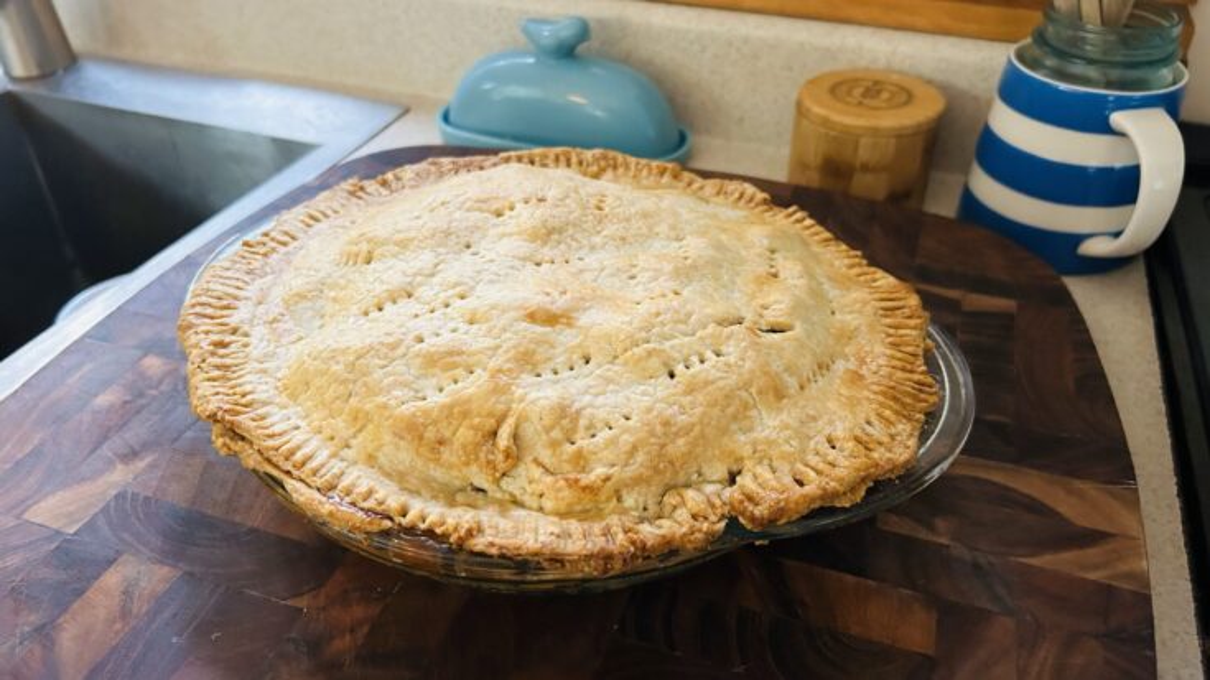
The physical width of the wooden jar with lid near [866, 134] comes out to 2.9 inches.
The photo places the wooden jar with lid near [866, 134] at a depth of 25.2 inches.
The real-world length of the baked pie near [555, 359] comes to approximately 11.4 inches.
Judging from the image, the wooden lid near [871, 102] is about 3.0 inches long.
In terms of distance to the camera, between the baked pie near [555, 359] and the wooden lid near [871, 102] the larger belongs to the wooden lid.
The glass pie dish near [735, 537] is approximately 9.1 inches in width.
